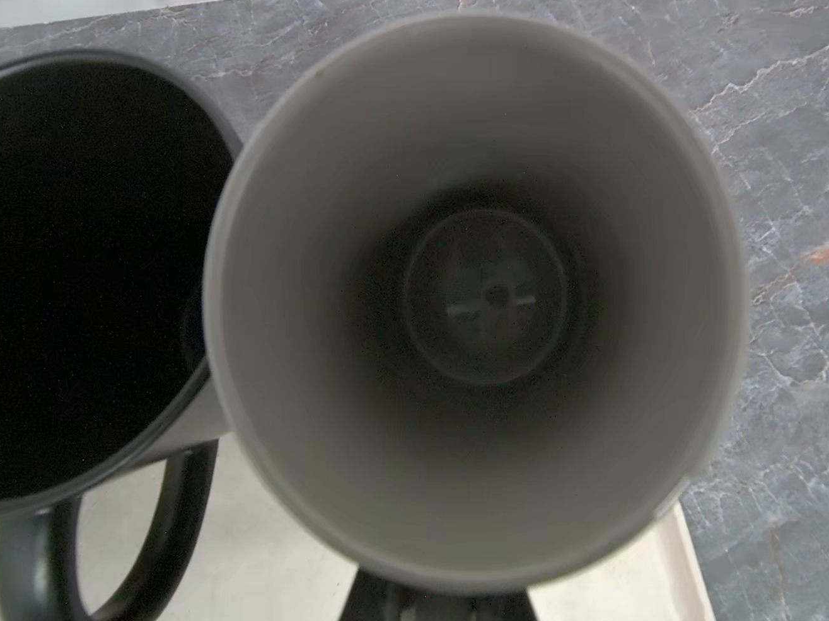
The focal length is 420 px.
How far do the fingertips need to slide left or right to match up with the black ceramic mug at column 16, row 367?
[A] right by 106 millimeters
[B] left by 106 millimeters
B
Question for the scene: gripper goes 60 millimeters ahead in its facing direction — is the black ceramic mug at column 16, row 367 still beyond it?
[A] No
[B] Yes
A
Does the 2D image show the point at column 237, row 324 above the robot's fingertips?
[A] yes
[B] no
A
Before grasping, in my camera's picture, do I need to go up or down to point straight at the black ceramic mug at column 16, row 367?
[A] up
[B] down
A
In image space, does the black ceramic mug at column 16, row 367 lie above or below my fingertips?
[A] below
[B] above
B
